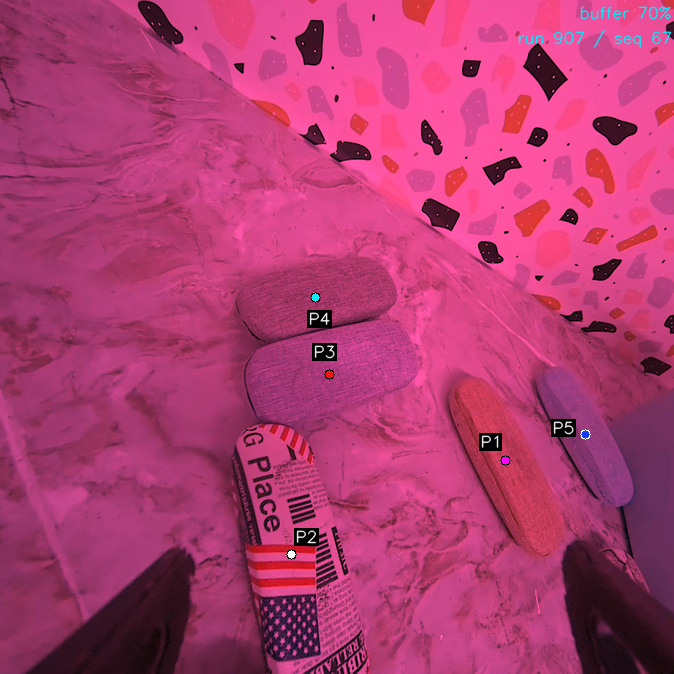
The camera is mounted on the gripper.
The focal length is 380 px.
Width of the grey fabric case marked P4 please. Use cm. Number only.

6.3

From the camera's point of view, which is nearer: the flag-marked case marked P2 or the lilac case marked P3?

flag-marked case

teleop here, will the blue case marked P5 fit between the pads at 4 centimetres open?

nope

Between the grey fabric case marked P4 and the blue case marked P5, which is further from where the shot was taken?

blue case

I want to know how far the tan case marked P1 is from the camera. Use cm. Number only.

34.1

